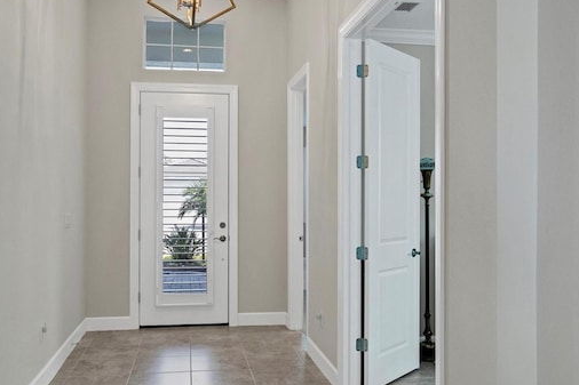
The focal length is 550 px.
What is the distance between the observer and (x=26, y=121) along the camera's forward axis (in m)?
3.27

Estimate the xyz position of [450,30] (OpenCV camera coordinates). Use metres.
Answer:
(0.61, -0.62, 2.11)

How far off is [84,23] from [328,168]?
282 centimetres

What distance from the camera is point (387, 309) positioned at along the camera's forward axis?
12.1ft

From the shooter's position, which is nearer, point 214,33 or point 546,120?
point 546,120

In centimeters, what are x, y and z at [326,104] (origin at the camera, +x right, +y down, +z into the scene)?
(27, -64, 401)

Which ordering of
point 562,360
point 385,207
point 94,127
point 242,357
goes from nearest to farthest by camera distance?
point 562,360, point 385,207, point 242,357, point 94,127

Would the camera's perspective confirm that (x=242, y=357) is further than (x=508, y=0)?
Yes

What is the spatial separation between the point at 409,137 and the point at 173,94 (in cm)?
262

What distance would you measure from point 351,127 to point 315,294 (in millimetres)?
1432

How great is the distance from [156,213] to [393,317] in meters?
2.65

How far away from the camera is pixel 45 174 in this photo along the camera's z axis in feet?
12.1

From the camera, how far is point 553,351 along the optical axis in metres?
1.59

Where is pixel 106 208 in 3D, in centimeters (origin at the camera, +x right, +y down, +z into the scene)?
(-175, 15, 530)

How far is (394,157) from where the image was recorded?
369 centimetres

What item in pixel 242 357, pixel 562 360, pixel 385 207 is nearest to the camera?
pixel 562 360

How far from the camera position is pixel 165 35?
5.51 m

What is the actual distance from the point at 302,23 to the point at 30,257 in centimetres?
296

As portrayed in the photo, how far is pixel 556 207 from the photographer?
5.22ft

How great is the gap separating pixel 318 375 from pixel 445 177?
2.29 metres

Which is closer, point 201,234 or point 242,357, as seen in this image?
point 242,357

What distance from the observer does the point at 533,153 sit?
165 cm

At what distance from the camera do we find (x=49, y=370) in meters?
3.77
